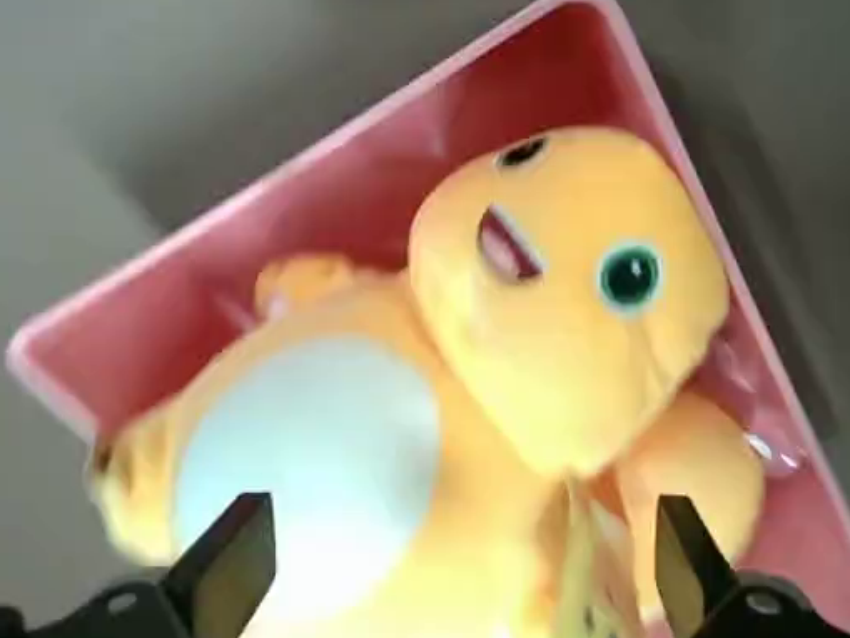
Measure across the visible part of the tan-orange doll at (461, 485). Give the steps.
True span ≈ 15.5 cm
Edges: (343, 261), (541, 636)
Apparent span = √((541 - 343)² + (636 - 261)²) = 424 px
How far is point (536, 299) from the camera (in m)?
0.193
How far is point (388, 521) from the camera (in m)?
0.189
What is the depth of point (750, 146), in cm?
29.7
